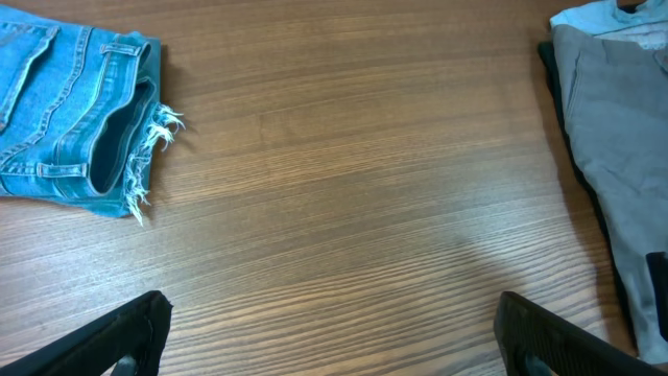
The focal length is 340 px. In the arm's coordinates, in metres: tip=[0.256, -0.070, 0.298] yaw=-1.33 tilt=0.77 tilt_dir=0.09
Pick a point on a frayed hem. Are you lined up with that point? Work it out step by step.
Frayed hem: at (163, 118)
Where the gripper would land if lowered straight down: (294, 297)
Error right in the image ≈ -0.163 m
Error up in the image ≈ 0.197 m
Image right, in the arm's axes = (cos(yaw), sin(yaw)) = (cos(-1.33), sin(-1.33)) = (0.238, -0.971)
Image up, in the arm's axes = (-sin(yaw), cos(yaw)) = (0.971, 0.238)
Move = error right × image right + error up × image up = -0.163 × (0.238, -0.971) + 0.197 × (0.971, 0.238) = (0.152, 0.205) m
Goal = tip + move = (0.256, -0.070) + (0.152, 0.205) = (0.408, 0.135) m
Distance to move = √(0.152² + 0.205²) = 0.255 m
Lined up (within 0.02 m)? 0.255 ≥ 0.02, so no
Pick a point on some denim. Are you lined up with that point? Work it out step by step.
Denim: at (87, 119)
Where the gripper would land if lowered straight down: (294, 297)
Error right in the image ≈ -0.221 m
Error up in the image ≈ 0.171 m
Image right, in the arm's axes = (cos(yaw), sin(yaw)) = (cos(-1.33), sin(-1.33)) = (0.238, -0.971)
Image up, in the arm's axes = (-sin(yaw), cos(yaw)) = (0.971, 0.238)
Move = error right × image right + error up × image up = -0.221 × (0.238, -0.971) + 0.171 × (0.971, 0.238) = (0.113, 0.255) m
Goal = tip + move = (0.256, -0.070) + (0.113, 0.255) = (0.369, 0.185) m
Distance to move = √(0.113² + 0.255²) = 0.279 m
Lined up (within 0.02 m)? 0.279 ≥ 0.02, so no
